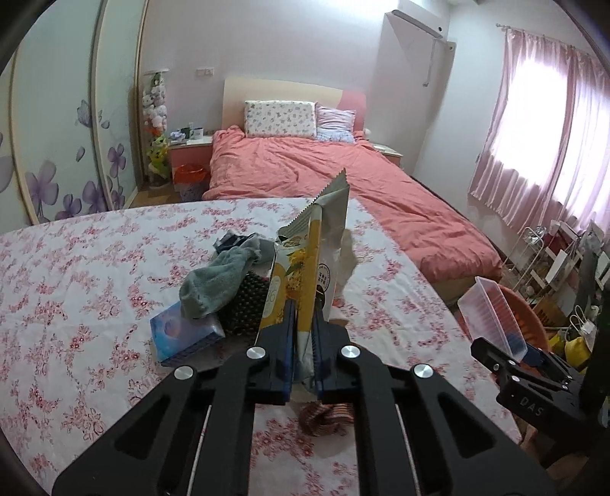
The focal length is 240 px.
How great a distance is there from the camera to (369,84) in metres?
2.074

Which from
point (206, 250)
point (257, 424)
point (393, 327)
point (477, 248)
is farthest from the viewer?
point (477, 248)

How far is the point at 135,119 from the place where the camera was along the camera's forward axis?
151.2 cm

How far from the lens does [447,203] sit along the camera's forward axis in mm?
2567

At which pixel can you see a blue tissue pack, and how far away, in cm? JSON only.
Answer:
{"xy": [183, 336], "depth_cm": 18.1}

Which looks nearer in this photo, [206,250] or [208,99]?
[206,250]

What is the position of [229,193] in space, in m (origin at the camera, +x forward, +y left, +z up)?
(1.032, 0.344, 0.260)

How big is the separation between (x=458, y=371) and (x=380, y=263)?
0.677 ft

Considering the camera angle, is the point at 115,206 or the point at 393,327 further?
the point at 115,206

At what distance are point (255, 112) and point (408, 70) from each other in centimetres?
196.4

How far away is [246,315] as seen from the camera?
20.7 cm

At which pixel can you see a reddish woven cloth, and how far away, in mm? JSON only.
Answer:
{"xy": [324, 420], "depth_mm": 150}

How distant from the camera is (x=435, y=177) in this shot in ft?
8.767

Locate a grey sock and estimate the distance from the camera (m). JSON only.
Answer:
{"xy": [217, 279], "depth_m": 0.198}

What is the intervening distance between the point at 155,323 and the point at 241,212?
269 mm

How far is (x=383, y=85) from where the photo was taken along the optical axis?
6.916 ft

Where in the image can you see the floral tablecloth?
(76,305)

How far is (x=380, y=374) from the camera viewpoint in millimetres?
62

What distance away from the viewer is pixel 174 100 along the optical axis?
1.635 meters

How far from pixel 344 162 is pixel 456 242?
0.996m

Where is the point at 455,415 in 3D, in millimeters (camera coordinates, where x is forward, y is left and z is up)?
(44, -43, -47)
